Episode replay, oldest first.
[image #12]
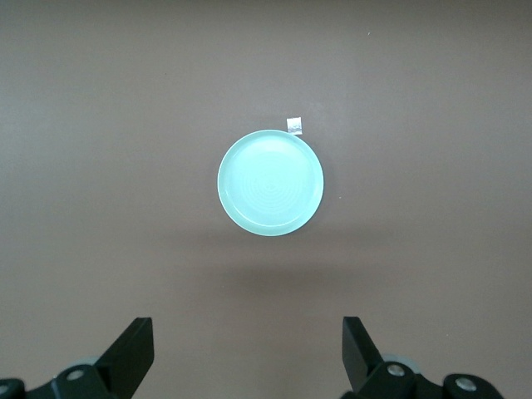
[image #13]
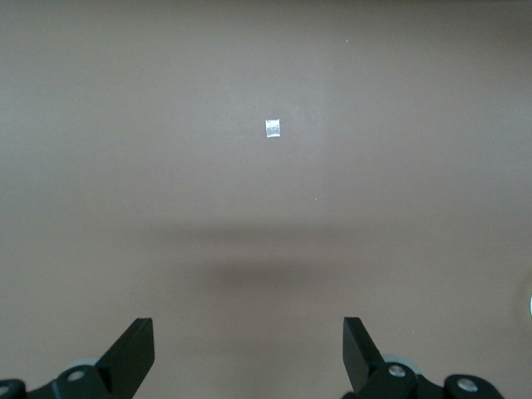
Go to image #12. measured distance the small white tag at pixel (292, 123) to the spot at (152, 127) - 0.25 m.
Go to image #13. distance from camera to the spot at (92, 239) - 0.59 m.
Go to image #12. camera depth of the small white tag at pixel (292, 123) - 0.56 m.
